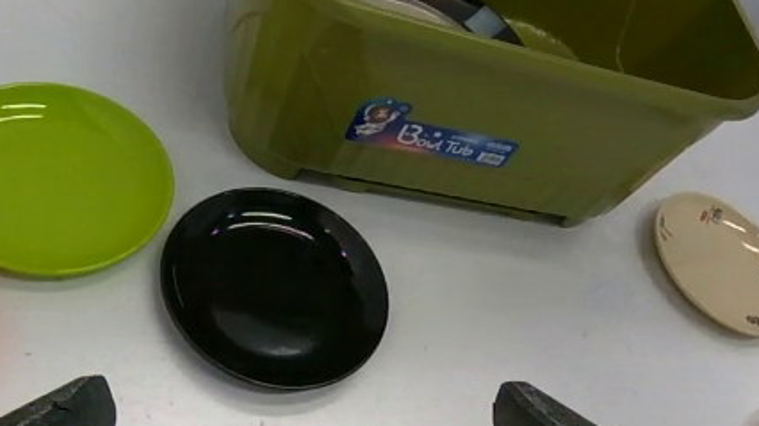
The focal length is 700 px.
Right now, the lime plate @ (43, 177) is 364 millimeters from the gripper tips.
